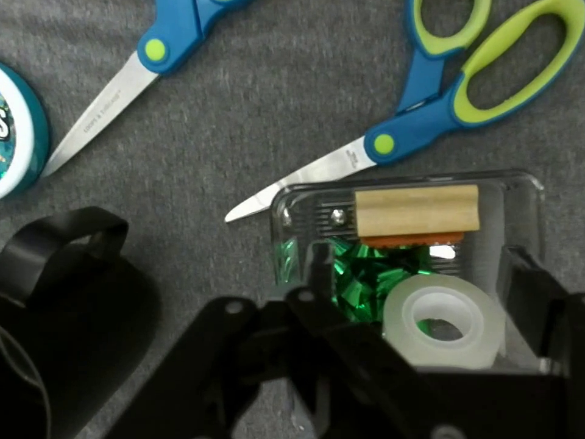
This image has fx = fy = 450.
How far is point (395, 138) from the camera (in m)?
0.22
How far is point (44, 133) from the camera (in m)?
0.23
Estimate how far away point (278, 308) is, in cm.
11.7
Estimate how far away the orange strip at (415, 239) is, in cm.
19.7
